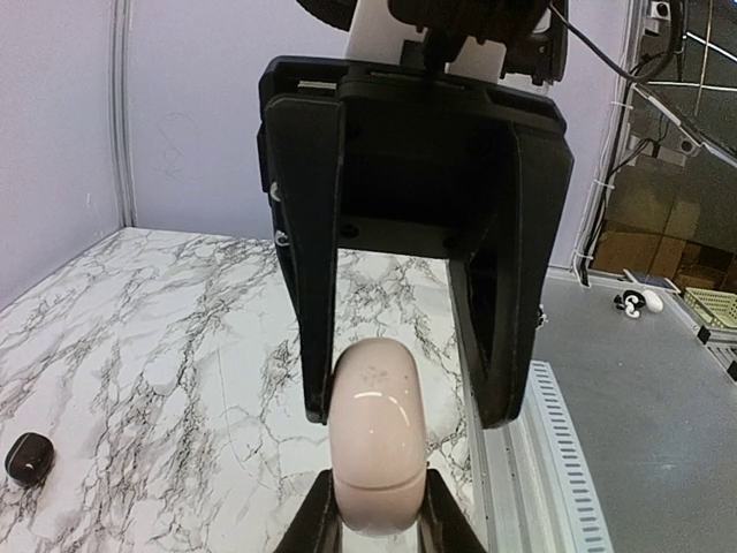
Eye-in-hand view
Input: If you measured straight from pixel (259, 298) to pixel (237, 417) with a ruler, what would you get? Answer in cm. Roughly is fine. Say it as you would aloud.
Output: Twenty-two centimetres.
Input: What's the distance from my viewpoint to pixel (492, 300)? Answer in cm. Roughly is fine. Say it as you would aloud.
Output: Twelve centimetres.
Input: Depth estimate for pixel (259, 298), please. Answer in cm. Roughly is fine. Say it as you would aloud.
Output: Fifty-four centimetres.
Input: what's the real distance pixel (492, 300) to pixel (606, 121)
Answer in cm. Roughly is fine. Say it as you would aloud.
Output: Seventy-one centimetres.
Input: Given pixel (237, 417) and pixel (89, 303), return the one closer to the camera.
Output: Pixel (237, 417).
